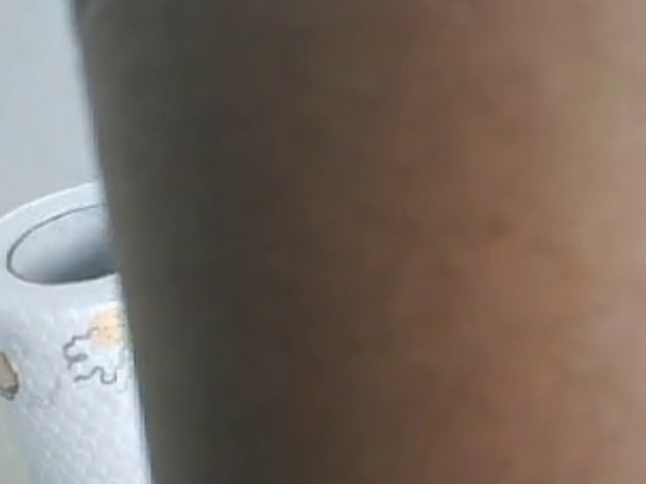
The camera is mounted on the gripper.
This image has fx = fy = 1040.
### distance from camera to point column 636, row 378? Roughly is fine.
It's roughly 6 centimeters from the lens.

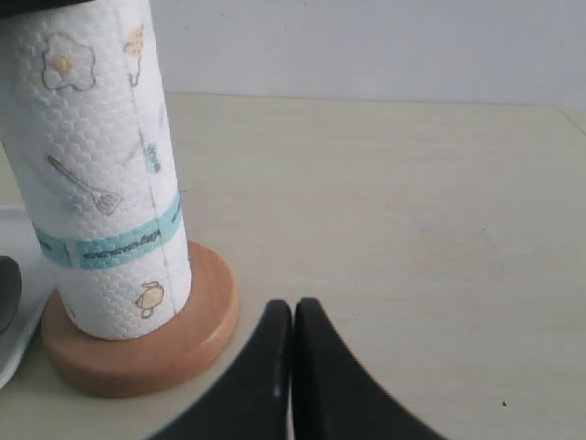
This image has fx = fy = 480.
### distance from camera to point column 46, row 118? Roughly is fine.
It's roughly 20 centimeters from the lens.

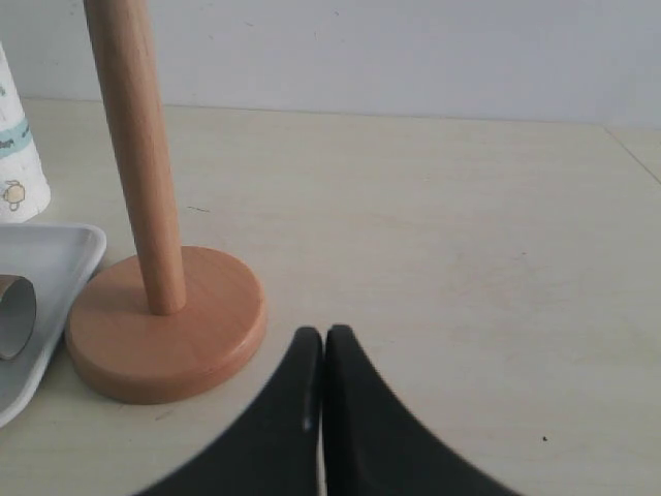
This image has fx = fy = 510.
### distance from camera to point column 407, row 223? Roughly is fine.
It's roughly 47 centimeters from the lens.

